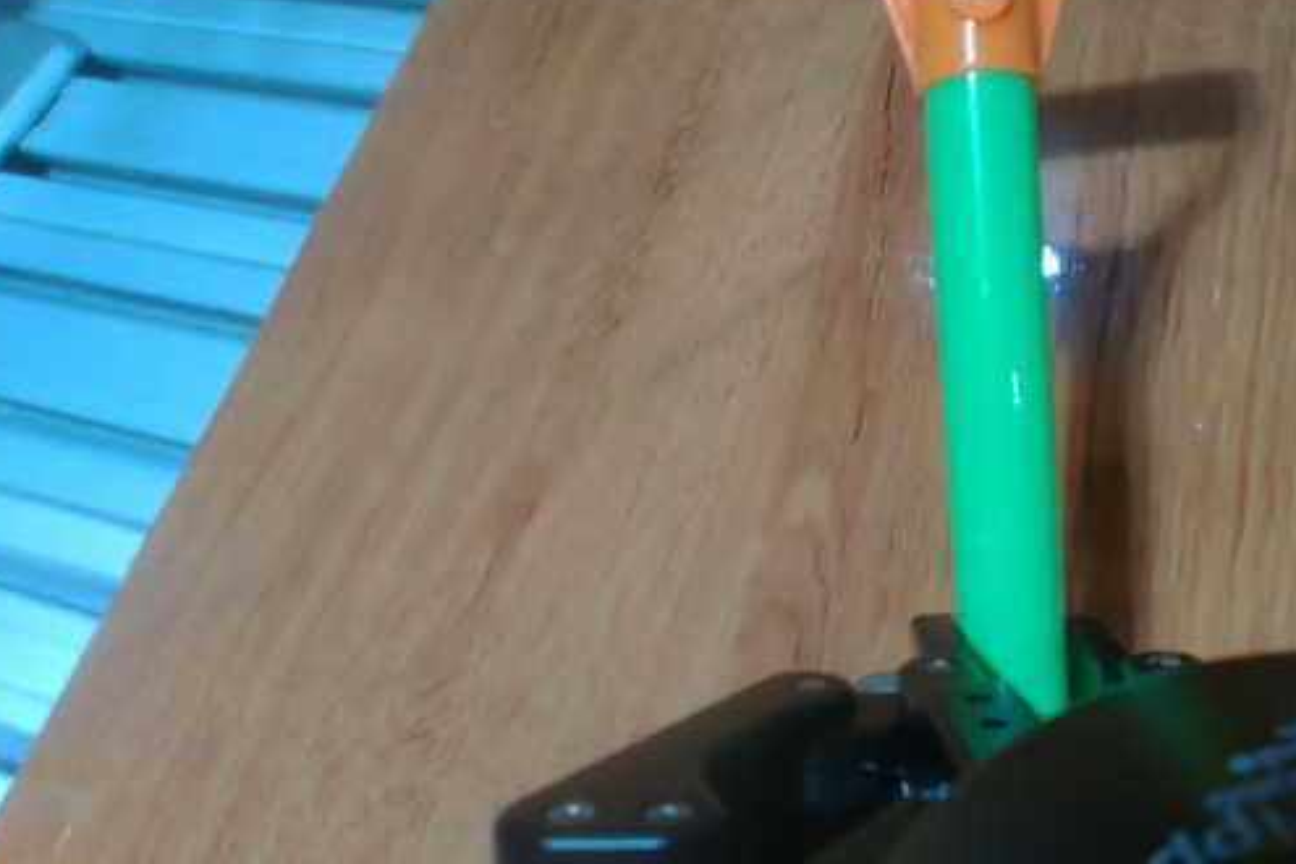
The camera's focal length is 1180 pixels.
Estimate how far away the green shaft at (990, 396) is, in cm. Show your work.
True size ≈ 1.5 cm
Opposite edges: (945, 399), (1052, 392)
Apparent size = √((1052 − 945)² + (399 − 392)²) = 107 px
Depth = focal length × true size / apparent size = 1180 × 1.5 / 107 = 16.5 cm
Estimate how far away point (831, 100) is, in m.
0.369
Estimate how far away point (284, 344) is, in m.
0.365
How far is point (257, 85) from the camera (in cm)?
42.3
